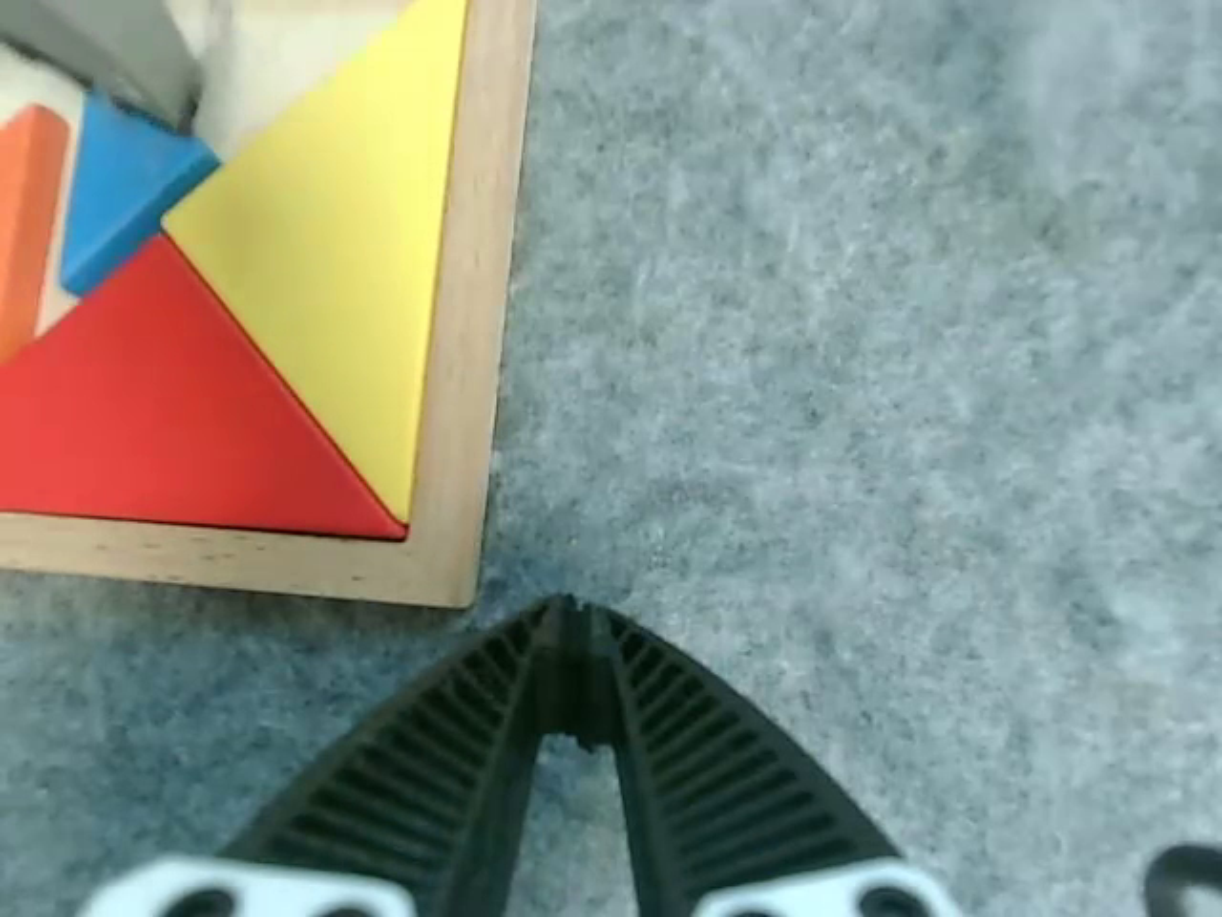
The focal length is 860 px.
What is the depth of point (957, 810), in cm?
12.8
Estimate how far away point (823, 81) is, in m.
0.148
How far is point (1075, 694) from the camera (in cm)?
12.9
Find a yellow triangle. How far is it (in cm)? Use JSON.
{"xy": [312, 234], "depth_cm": 14.2}
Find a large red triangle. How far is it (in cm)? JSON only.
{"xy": [142, 411], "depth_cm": 14.0}
